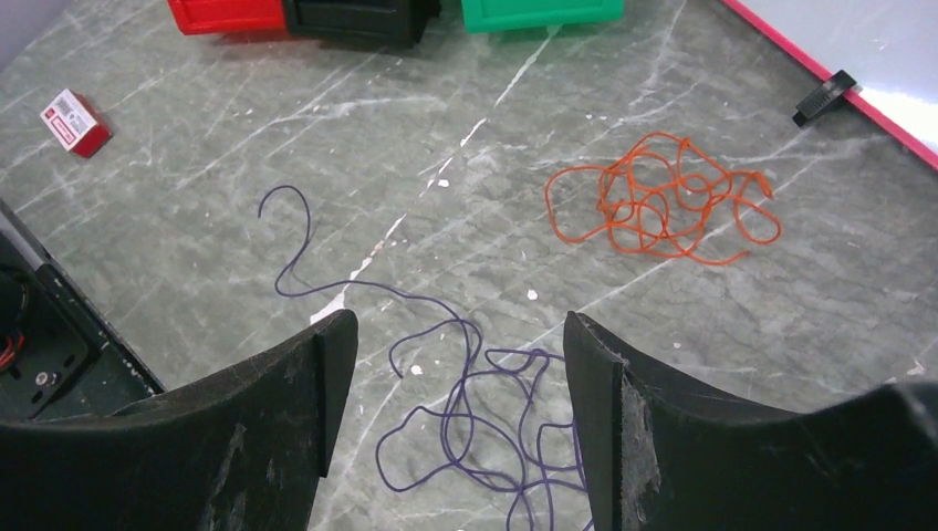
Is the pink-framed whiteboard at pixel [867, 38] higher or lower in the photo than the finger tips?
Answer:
higher
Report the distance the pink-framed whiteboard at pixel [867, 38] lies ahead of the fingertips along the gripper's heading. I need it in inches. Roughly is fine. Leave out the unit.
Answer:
9
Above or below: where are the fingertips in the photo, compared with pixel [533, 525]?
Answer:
above
